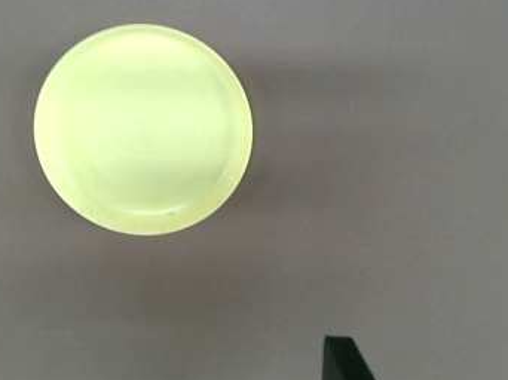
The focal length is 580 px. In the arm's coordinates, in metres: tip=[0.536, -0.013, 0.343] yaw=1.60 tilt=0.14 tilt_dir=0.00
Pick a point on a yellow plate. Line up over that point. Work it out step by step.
Yellow plate: at (141, 113)
Going straight down, the gripper lands at: (181, 106)
Error right in the picture ≈ -0.035 m
Error up in the picture ≈ -0.006 m
Picture right, in the arm's axes = (cos(yaw), sin(yaw)) = (cos(1.60), sin(1.60)) = (-0.029, 1.000)
Picture up, in the arm's axes = (-sin(yaw), cos(yaw)) = (-1.000, -0.029)
Move = error right × picture right + error up × picture up = -0.035 × (-0.029, 1.000) + (-0.006) × (-1.000, -0.029) = (0.007, -0.035) m
New position = tip + move = (0.536, -0.013) + (0.007, -0.035) = (0.543, -0.048) m
Distance to move = √(0.007² + (-0.035)²) = 0.036 m
Lined up already (within 0.02 m)? 0.036 ≥ 0.02, so no
